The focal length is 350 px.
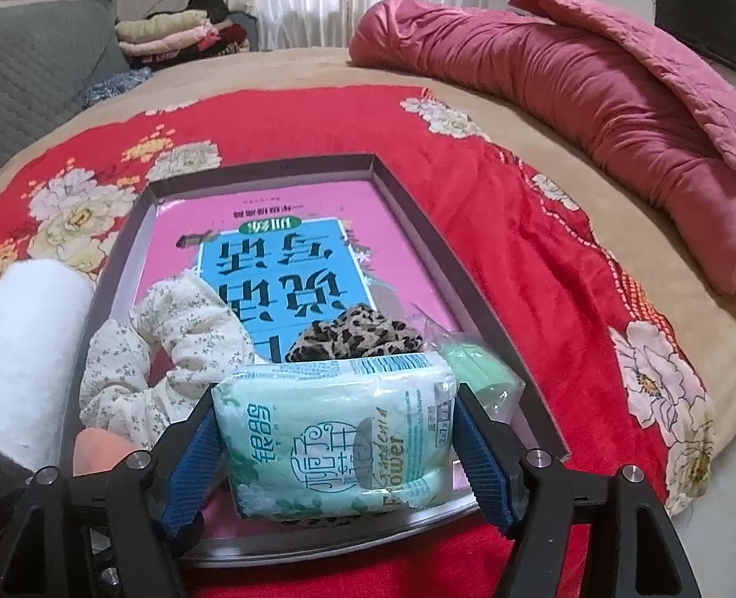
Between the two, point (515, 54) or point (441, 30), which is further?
point (441, 30)

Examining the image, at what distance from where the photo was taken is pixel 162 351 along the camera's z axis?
5.76 inches

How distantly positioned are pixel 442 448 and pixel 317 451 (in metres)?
0.040

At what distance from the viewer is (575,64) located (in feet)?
1.467

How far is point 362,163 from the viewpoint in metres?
0.323

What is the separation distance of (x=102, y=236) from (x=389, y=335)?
0.967ft

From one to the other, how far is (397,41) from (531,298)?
941 millimetres

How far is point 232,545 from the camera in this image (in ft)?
0.368

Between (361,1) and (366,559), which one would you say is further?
(361,1)

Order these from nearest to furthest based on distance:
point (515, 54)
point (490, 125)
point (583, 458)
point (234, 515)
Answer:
point (234, 515), point (583, 458), point (490, 125), point (515, 54)

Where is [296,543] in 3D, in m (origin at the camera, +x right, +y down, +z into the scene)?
(-0.027, 0.100, 0.115)

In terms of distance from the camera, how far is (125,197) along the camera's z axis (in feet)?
1.067

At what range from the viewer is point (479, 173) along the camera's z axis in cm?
36.9

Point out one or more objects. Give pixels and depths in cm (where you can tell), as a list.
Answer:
- leopard-print scrunchie (354, 336): 16.9 cm
- clear bag (478, 367)
- pale green tissue pack (339, 432): 9.6 cm
- rolled pink quilt (603, 95): 40.6 cm
- grey tray (407, 208): 27.2 cm

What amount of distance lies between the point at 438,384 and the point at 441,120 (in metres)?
0.517

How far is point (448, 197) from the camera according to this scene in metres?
0.316

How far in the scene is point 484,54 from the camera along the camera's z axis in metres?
0.664

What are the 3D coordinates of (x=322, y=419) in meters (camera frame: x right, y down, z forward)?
(-0.013, 0.035, 0.096)
